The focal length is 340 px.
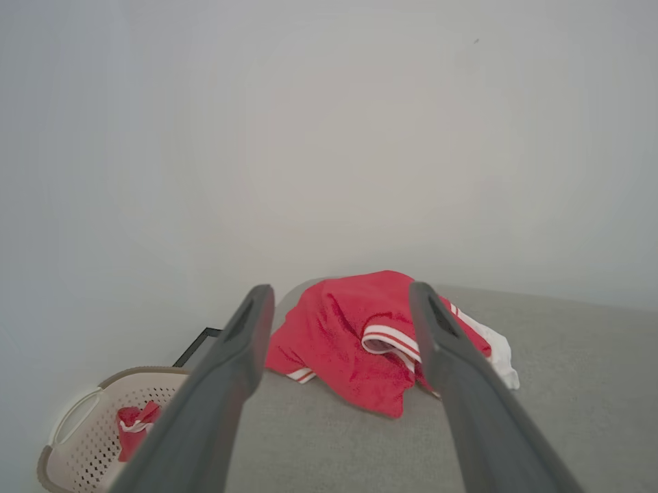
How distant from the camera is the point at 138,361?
0.744 m

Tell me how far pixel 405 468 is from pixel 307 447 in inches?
3.53

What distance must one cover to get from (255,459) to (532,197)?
54.3 centimetres

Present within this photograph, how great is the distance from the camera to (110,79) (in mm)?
590

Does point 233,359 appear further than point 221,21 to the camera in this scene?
No

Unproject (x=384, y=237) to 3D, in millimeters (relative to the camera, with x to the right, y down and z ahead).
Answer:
(105, -18, 635)

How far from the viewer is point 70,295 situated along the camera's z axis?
22.91 inches

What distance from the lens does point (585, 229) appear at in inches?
21.34

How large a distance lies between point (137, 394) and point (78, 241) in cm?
33.1

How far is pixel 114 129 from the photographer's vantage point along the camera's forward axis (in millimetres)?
615

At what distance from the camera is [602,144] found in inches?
18.69

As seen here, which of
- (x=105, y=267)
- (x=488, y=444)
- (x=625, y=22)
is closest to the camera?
(x=488, y=444)

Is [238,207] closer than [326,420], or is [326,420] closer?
[326,420]

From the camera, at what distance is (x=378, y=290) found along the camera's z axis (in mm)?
377

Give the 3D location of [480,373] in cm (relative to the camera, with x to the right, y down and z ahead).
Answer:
(3.0, 2.6, 6.6)

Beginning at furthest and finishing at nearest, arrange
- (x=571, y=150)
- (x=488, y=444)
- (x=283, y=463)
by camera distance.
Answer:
(x=571, y=150) → (x=283, y=463) → (x=488, y=444)

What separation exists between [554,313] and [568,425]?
6.59 inches

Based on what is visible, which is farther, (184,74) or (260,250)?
(260,250)

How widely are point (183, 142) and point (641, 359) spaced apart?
2.500 ft

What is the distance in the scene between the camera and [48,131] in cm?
52.0

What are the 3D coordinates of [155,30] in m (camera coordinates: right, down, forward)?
(-0.288, -0.360, 0.548)

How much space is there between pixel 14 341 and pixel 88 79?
1.424ft

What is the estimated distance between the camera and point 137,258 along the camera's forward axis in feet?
2.316
